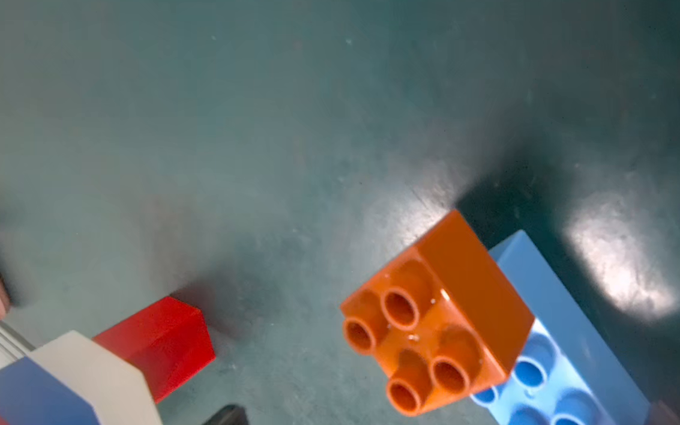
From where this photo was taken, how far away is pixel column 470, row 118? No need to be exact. 10 centimeters
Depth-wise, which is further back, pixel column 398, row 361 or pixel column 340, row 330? Pixel column 340, row 330
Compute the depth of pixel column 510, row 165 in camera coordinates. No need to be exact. 10 centimeters
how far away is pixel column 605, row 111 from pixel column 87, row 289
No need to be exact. 37 centimeters
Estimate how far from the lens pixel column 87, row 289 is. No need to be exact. 35 centimeters
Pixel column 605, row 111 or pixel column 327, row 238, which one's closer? Pixel column 605, row 111
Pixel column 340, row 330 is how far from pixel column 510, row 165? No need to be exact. 10 centimeters
